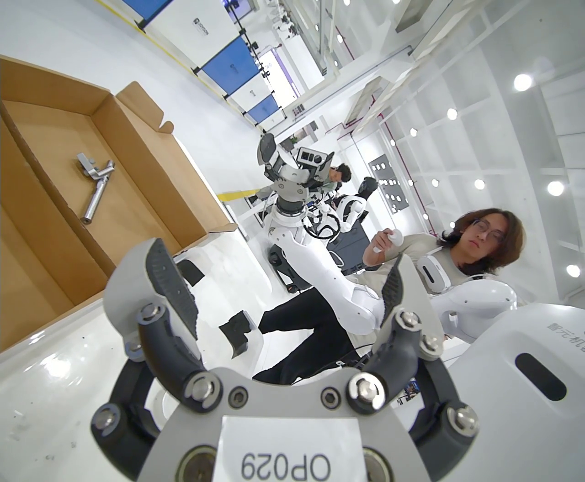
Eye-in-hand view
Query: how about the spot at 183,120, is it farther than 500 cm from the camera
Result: Nope
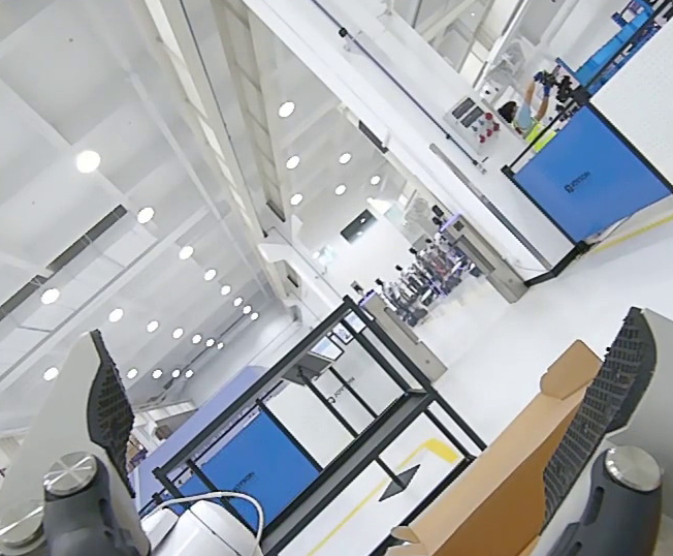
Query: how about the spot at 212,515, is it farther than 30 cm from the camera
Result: Yep
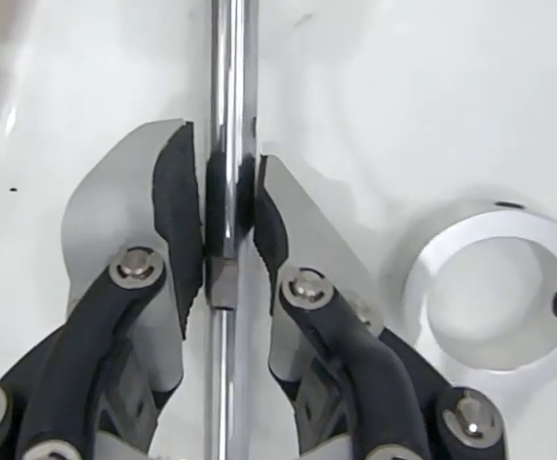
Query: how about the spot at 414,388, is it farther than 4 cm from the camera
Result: Yep
